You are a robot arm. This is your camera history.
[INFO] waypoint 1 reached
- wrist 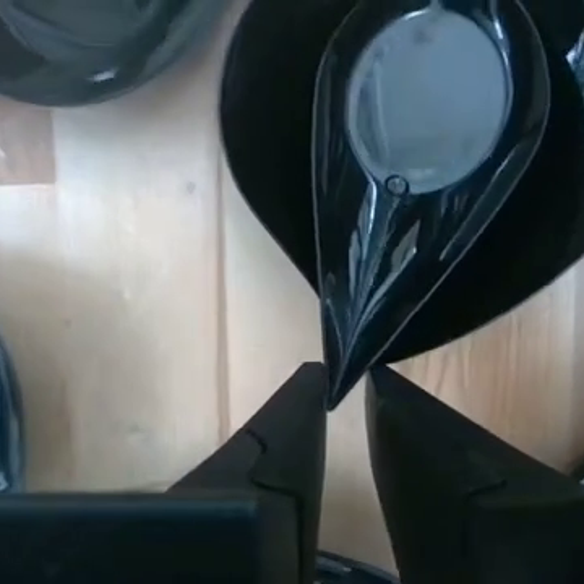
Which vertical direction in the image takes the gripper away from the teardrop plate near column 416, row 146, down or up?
Down.
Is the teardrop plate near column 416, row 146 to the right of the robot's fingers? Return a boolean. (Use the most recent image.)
True
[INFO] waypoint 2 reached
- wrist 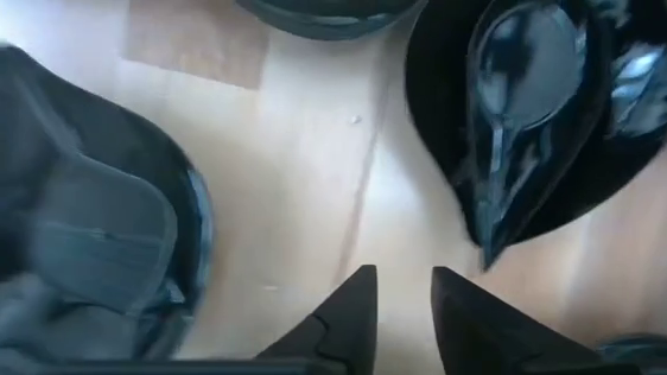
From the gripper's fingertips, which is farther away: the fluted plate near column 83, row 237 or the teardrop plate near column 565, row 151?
The fluted plate.
